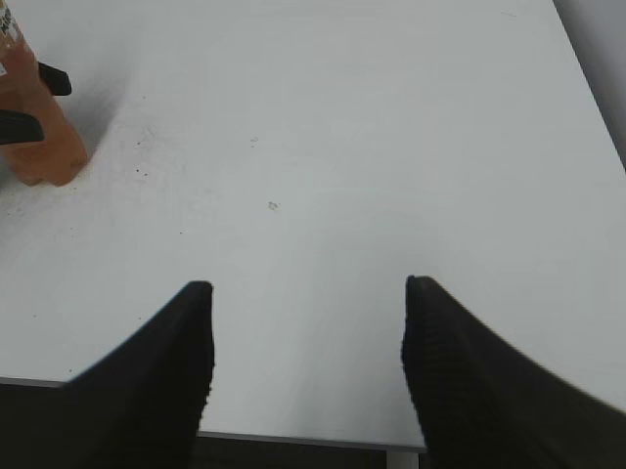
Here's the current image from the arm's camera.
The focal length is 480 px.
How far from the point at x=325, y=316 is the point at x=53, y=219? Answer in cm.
24.7
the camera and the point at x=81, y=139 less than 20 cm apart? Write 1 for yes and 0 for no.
0
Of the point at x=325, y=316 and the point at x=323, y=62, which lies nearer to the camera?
point at x=325, y=316
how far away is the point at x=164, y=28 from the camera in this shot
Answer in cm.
57.8
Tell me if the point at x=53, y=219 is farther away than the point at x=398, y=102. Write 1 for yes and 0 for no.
0
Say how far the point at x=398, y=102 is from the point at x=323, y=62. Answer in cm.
10.3
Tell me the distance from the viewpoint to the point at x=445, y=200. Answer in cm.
42.2
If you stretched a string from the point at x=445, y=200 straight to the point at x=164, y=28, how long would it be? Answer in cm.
39.4
